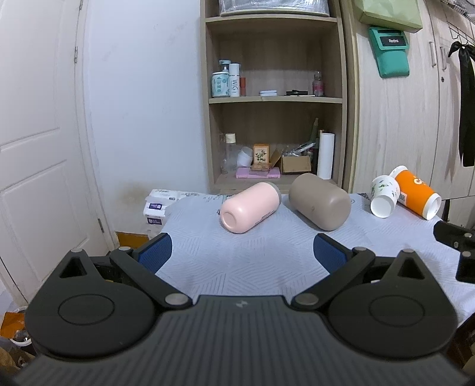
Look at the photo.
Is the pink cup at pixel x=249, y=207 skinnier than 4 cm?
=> No.
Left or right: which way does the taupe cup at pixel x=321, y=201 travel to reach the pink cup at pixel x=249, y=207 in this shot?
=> Left.
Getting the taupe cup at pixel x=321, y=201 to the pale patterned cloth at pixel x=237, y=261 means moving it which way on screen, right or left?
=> Left.
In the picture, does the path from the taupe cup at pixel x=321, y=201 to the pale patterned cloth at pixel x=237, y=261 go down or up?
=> Down.
